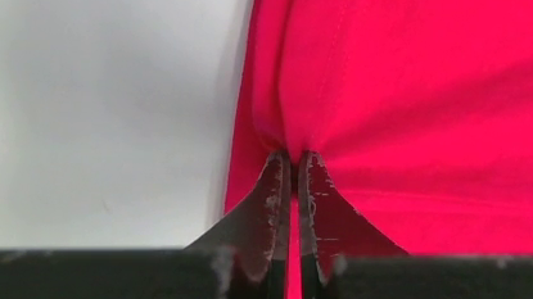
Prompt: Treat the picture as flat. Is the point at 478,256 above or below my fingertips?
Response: The point at 478,256 appears below the fingertips in the picture.

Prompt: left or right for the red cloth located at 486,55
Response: It's right for the red cloth located at 486,55.

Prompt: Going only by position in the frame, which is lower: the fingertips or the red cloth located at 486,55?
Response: In the frame, the fingertips appear lower than the red cloth located at 486,55.

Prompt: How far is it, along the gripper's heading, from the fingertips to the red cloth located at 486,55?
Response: The red cloth located at 486,55 is 4.9 centimetres ahead.

